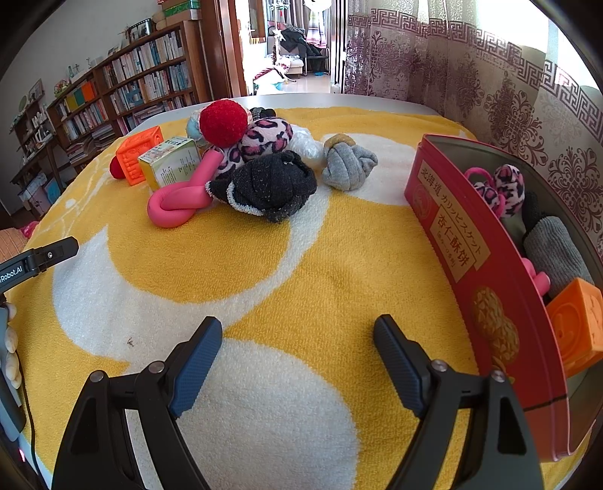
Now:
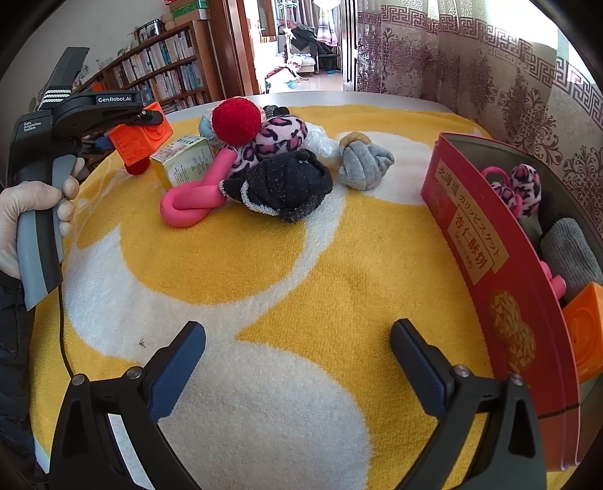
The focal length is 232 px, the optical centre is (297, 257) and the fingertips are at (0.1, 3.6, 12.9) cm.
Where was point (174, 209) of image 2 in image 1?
[161, 209]
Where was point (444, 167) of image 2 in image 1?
[427, 168]
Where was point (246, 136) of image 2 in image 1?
[232, 137]
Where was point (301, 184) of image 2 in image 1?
[285, 184]
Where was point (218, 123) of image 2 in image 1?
[206, 125]
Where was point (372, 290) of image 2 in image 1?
[356, 287]
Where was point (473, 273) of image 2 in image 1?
[456, 271]
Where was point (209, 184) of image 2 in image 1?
[195, 185]
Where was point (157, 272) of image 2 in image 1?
[144, 271]
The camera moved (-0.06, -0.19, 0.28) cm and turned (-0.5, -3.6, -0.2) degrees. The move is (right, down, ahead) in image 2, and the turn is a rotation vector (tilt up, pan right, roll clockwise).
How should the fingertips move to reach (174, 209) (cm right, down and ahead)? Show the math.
Match in image 1: (161, 209)
Lens distortion: too large to triangulate
Estimated depth ≈ 16.8 cm
Right of the camera ≈ -10.1 cm
Down from the camera ≈ -4.0 cm
From the fingertips = (right, down, depth) - fingertips = (-10.1, -4.0, 16.8) - (0.1, 3.6, 12.9) = (-10.2, -7.6, 3.9) cm
Would the fingertips close on that exact spot? no
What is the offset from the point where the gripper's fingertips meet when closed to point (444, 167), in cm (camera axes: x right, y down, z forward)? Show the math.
Match in image 1: (427, 168)
Lens distortion: too large to triangulate
Estimated depth ≈ 13.4 cm
Right of the camera ≈ 10.7 cm
Down from the camera ≈ -6.5 cm
From the fingertips = (right, down, depth) - fingertips = (10.7, -6.5, 13.4) - (0.1, 3.6, 12.9) = (10.6, -10.1, 0.5) cm
Would the fingertips close on that exact spot? no
